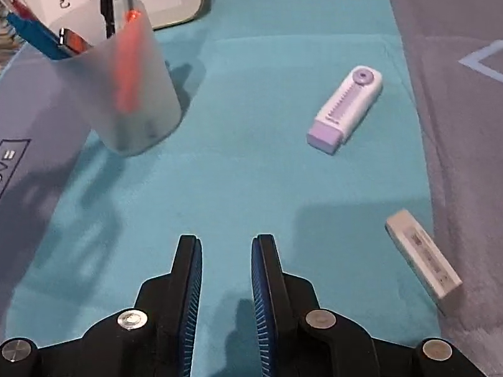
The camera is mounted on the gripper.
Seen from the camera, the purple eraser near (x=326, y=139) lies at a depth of 23.4 cm.
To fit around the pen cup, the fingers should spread 6.5 cm.
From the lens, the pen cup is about 22.9 cm away.
